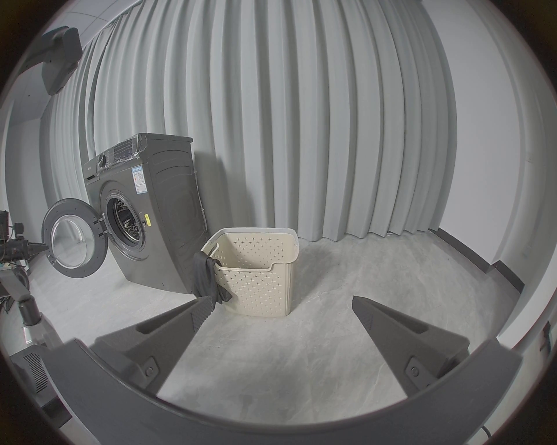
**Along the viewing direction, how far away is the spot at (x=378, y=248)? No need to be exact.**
Somewhere near 109 cm.

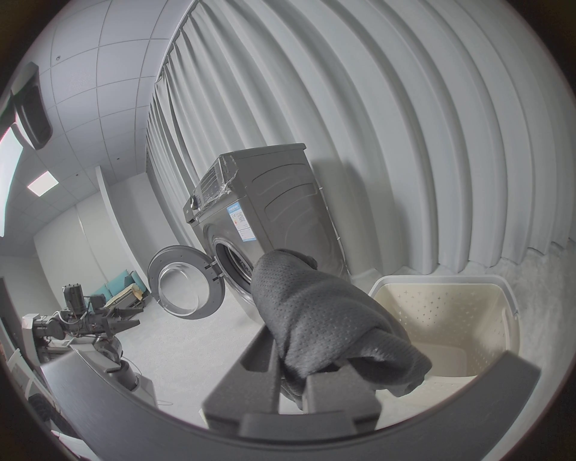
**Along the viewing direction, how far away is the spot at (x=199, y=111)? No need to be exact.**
Somewhere near 107 cm.

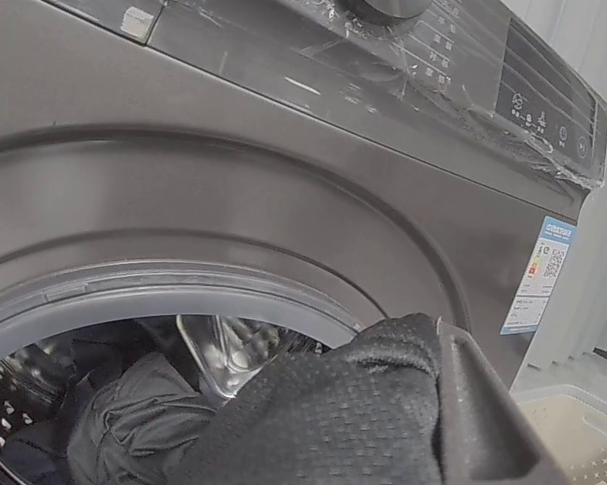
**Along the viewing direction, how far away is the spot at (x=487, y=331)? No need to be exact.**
Somewhere near 31 cm.

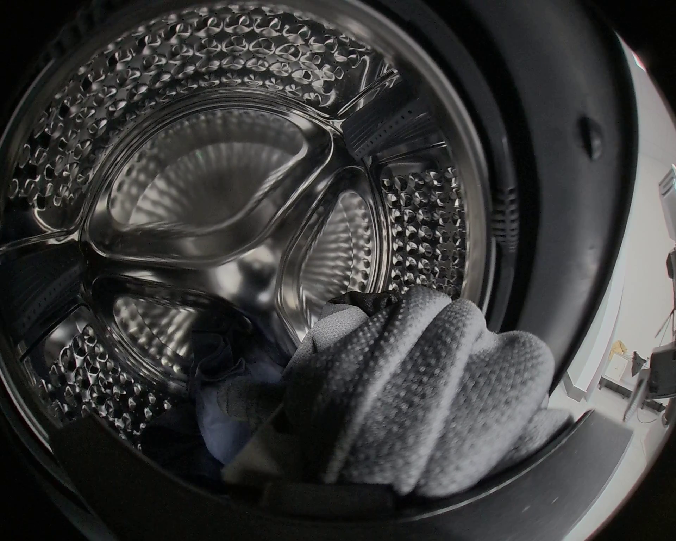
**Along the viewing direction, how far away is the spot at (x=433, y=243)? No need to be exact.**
Somewhere near 26 cm.

